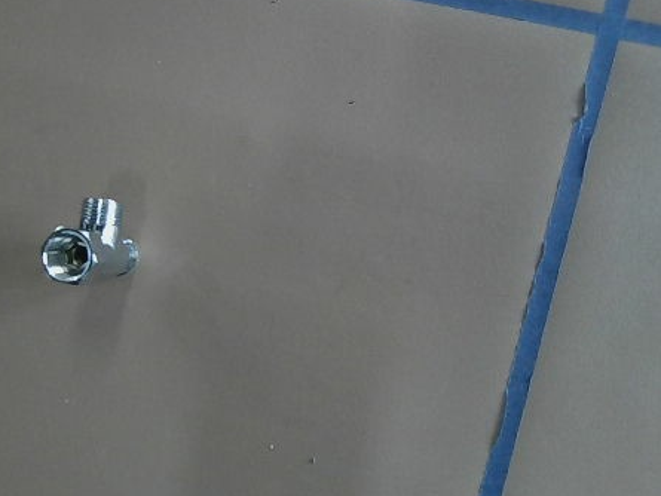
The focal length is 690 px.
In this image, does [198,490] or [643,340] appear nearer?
[643,340]

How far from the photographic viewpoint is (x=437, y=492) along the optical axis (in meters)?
0.333

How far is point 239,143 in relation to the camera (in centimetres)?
34.3

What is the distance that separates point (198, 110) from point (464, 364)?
0.182 meters

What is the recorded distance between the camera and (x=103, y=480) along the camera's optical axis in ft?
1.152

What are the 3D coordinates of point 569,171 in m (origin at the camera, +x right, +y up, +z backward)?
(0.112, 0.036, -0.326)

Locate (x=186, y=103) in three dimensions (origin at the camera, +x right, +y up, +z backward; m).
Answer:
(-0.074, 0.074, -0.346)

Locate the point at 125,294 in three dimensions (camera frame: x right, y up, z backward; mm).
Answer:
(-105, -24, -350)

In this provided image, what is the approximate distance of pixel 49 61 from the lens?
354 mm

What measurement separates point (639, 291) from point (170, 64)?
0.828 ft

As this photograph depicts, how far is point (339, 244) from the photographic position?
0.338 metres

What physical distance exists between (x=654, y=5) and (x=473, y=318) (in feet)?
0.551

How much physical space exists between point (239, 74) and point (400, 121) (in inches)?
3.31

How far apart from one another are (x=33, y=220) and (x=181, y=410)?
12.7 centimetres

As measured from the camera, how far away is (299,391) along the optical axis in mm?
340

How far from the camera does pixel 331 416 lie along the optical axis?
33.8 cm

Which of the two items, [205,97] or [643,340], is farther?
[205,97]

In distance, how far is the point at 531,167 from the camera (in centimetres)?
32.8

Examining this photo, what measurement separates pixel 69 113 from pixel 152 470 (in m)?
0.189

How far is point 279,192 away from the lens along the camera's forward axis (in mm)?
341
